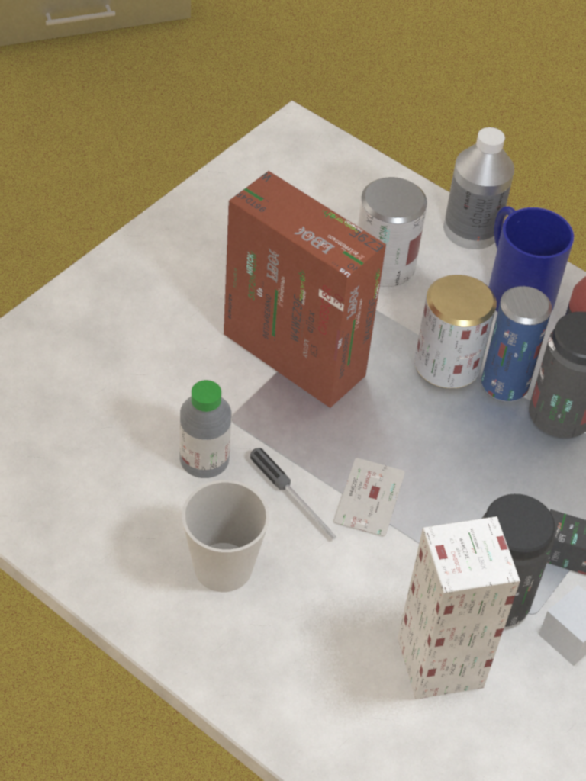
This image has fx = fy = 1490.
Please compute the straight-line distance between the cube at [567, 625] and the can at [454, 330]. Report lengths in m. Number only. 0.33
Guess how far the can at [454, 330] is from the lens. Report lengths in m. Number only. 1.55
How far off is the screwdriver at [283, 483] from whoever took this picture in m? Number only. 1.52
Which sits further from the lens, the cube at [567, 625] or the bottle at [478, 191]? bottle
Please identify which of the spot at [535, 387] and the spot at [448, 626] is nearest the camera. spot at [448, 626]
